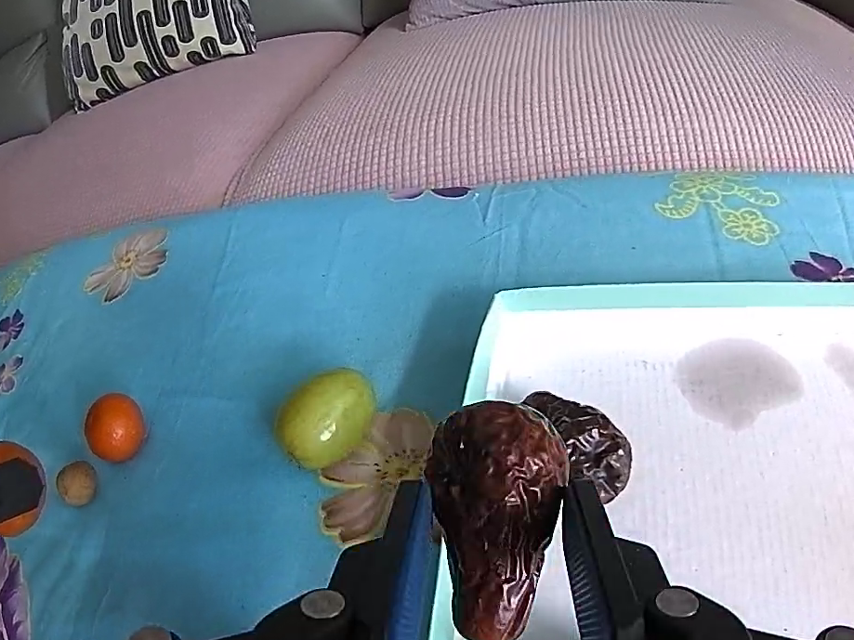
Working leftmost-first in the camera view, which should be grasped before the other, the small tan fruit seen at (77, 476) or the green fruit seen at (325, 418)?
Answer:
The small tan fruit
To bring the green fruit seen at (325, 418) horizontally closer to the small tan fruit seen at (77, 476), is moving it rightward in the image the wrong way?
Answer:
Yes
